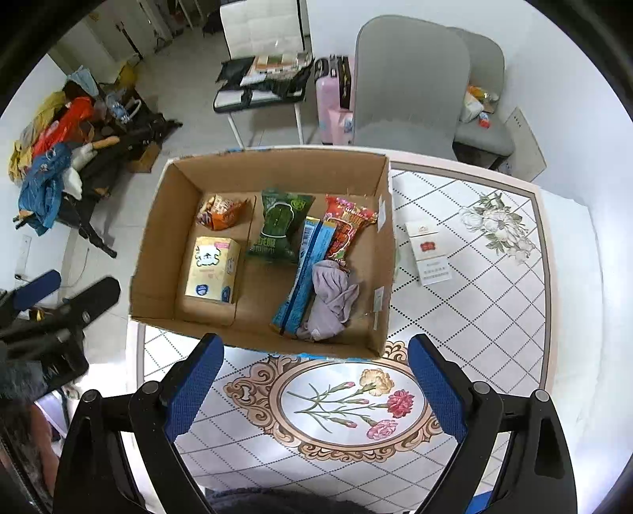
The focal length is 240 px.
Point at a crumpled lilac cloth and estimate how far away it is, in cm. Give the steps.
Position in the image: (332, 305)
Endpoints: (322, 339), (339, 265)
Size in pixels = √((339 - 322)² + (339 - 265)²) = 76 px
Actual size ≈ 9.8 cm
Depth = focal length · actual size / size in pixels = 240 · 9.8 / 76 = 30.9 cm
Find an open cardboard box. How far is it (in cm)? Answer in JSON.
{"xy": [154, 261], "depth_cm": 31.6}
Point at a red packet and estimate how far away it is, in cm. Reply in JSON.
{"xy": [346, 227], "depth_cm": 33.9}
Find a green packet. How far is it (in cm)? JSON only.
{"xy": [279, 227], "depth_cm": 33.8}
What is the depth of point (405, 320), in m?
0.345
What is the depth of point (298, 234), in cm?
37.6
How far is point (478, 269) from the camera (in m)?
0.350
